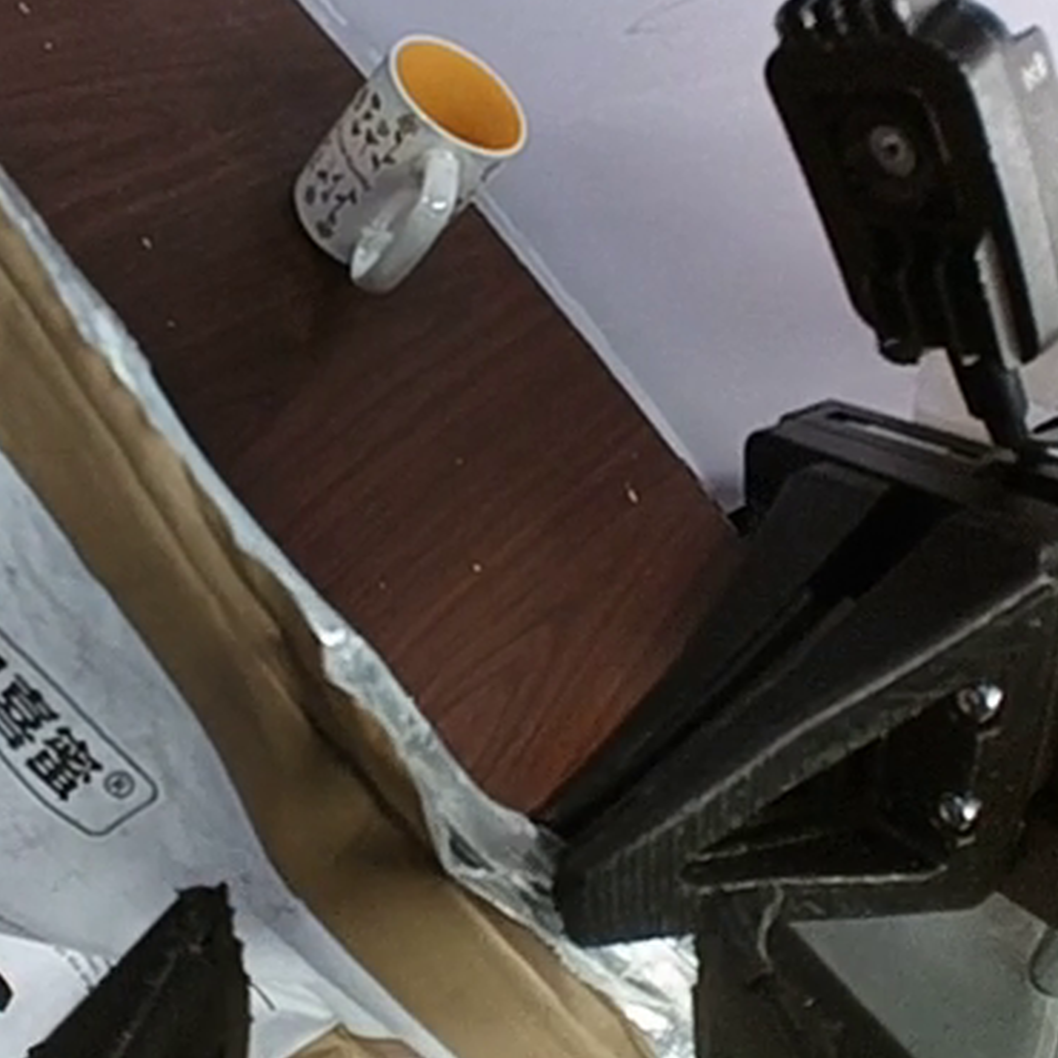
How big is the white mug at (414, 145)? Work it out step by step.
Real span ≈ 13.9 cm
Edges: (322, 248), (485, 67)
Span in the image = sqrt((485 - 322)^2 + (248 - 67)^2) = 244 px
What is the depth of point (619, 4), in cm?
59.7
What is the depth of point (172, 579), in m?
0.12
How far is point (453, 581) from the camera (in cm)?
50.1
